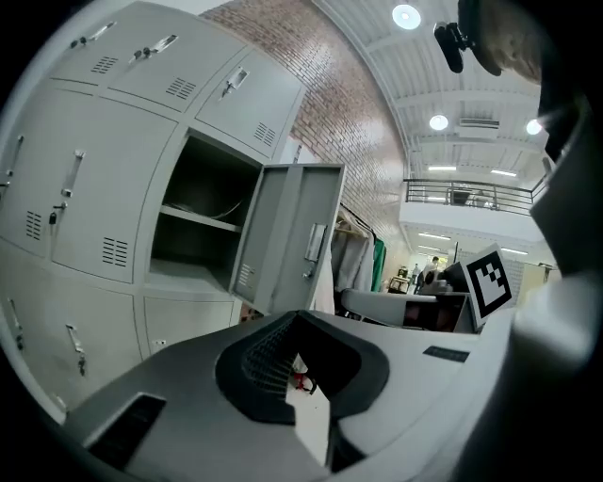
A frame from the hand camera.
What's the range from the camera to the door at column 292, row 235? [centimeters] That's 35.2 cm.
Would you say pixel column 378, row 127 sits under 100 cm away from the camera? No
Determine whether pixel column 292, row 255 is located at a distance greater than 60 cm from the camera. No
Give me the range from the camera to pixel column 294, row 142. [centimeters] About 94.0 cm from the camera.
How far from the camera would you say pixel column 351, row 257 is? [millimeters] 1034 mm or so.
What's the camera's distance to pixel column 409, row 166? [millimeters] That's 4050 mm.
